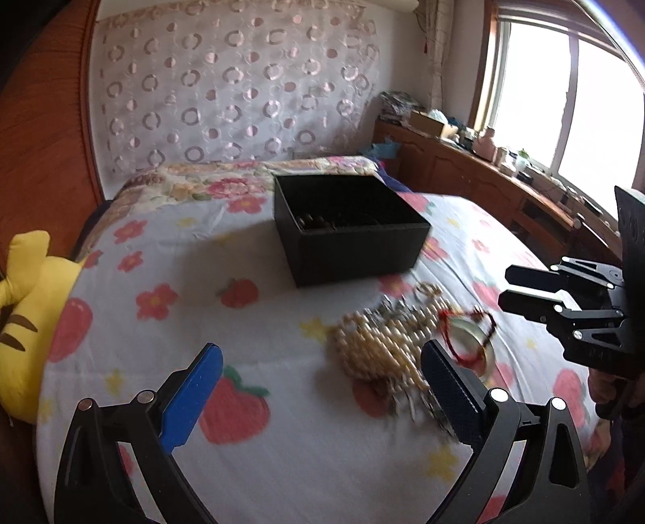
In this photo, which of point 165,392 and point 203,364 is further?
point 203,364

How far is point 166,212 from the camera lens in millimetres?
293

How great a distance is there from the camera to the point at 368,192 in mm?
301

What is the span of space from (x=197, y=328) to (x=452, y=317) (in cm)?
21.5

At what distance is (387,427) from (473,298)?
170 mm

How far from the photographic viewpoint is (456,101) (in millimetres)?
1479

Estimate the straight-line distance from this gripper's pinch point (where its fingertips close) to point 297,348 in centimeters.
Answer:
4.7

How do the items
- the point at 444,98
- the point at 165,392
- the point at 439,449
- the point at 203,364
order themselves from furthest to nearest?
the point at 444,98 > the point at 439,449 > the point at 203,364 > the point at 165,392

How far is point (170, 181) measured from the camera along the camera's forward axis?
3.014ft

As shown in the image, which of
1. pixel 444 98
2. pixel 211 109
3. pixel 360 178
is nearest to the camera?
pixel 360 178

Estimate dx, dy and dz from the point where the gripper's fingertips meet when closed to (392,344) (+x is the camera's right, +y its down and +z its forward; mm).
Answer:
(46, 11, 23)

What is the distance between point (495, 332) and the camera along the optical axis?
19.5 centimetres

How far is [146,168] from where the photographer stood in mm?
1492

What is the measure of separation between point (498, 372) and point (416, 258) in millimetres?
138

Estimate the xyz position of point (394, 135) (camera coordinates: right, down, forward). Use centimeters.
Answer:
(60.8, -116.3, 178.8)

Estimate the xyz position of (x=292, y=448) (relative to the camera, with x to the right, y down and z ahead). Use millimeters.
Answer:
(-17, 101, 118)

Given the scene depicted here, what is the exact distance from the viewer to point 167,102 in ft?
4.060

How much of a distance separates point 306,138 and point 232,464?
217.2 cm

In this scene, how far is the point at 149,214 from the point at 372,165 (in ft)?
4.104

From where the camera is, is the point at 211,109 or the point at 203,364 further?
the point at 211,109

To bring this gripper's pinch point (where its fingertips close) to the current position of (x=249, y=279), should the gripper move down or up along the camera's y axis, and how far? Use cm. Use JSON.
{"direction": "up", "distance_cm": 3.0}

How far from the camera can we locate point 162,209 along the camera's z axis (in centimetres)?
29.6

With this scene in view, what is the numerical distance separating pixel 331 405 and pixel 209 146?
6.701ft

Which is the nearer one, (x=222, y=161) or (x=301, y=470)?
(x=301, y=470)

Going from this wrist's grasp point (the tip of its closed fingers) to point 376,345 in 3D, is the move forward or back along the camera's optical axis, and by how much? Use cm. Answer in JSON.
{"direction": "forward", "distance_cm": 2.4}

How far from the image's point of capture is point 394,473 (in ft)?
0.354

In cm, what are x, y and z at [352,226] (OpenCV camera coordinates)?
(3.7, -5.8, 29.4)
